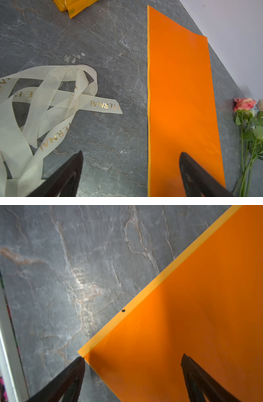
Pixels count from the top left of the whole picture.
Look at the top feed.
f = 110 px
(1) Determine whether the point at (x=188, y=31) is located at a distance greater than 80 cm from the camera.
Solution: No.
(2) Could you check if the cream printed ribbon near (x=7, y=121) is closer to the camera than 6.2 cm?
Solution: No.
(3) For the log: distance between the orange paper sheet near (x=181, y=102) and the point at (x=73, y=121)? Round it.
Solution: 29 cm.
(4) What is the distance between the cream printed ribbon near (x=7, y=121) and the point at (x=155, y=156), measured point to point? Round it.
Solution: 26 cm.
